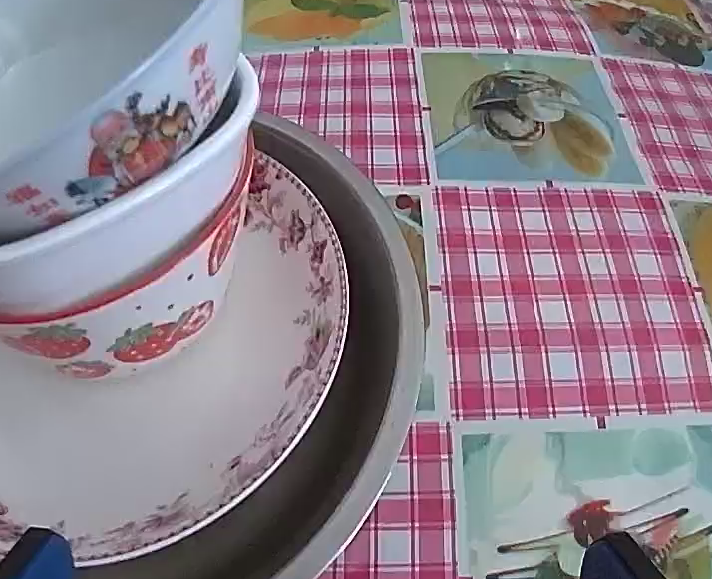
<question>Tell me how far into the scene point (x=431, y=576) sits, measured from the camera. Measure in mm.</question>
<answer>194</answer>
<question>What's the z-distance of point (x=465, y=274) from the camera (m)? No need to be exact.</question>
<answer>0.27</answer>
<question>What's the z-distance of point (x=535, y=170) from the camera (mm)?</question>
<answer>306</answer>
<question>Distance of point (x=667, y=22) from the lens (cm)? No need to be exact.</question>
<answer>41</answer>
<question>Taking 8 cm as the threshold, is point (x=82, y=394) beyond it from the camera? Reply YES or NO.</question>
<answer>YES</answer>
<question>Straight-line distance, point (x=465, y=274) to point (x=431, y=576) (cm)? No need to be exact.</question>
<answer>13</answer>
